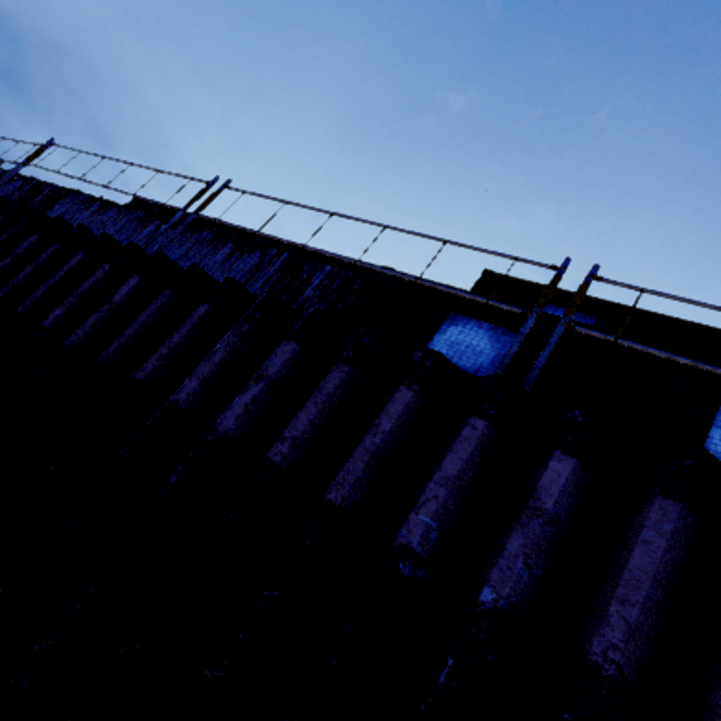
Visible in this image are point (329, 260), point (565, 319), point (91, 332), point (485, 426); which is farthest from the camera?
point (329, 260)

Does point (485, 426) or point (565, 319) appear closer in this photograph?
point (485, 426)

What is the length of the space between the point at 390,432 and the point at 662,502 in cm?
145

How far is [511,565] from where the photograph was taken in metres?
3.20

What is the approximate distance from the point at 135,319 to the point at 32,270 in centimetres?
191

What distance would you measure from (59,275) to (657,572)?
553cm

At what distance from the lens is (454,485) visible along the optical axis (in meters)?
3.53

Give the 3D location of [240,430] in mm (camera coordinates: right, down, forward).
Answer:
(-853, 486, 4111)

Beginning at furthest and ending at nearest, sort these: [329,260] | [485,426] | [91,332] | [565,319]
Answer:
[329,260], [91,332], [565,319], [485,426]

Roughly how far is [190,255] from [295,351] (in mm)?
5924

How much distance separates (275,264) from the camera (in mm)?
8900

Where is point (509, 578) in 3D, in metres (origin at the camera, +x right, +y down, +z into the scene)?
(0.72, 1.07, 3.16)

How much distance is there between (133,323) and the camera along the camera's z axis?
16.4ft

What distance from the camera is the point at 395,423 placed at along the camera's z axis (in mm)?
3844

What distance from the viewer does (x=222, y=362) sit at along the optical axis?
14.8 feet

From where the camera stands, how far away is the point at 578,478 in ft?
11.3

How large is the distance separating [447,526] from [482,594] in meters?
0.41

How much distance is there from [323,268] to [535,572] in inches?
240

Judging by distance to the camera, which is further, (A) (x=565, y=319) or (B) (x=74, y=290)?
(B) (x=74, y=290)

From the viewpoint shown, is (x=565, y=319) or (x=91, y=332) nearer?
(x=565, y=319)

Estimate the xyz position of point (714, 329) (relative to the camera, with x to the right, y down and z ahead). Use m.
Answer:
(5.18, -0.51, 9.62)

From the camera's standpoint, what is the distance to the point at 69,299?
543 centimetres

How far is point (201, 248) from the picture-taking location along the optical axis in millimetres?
9608
